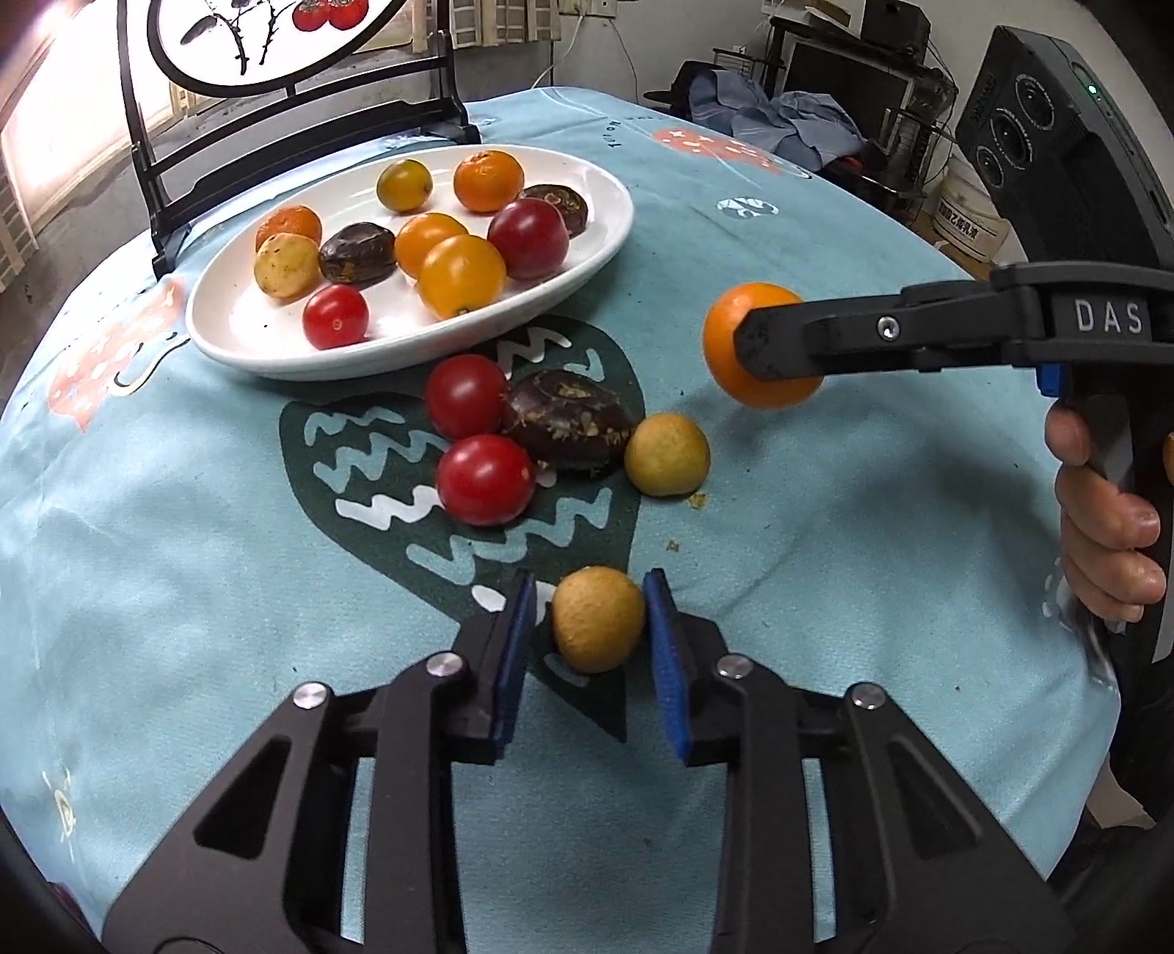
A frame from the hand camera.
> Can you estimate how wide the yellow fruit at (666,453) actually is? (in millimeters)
Approximately 27 millimeters.
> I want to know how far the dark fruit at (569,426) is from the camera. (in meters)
Approximately 0.134 meters.
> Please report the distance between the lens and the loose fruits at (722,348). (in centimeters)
Approximately 12.2 centimeters.
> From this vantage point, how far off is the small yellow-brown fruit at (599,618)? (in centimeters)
Approximately 10.4 centimeters.
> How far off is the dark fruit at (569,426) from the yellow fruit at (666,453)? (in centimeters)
Approximately 3.0 centimeters.
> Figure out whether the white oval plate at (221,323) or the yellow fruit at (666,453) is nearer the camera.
The yellow fruit.
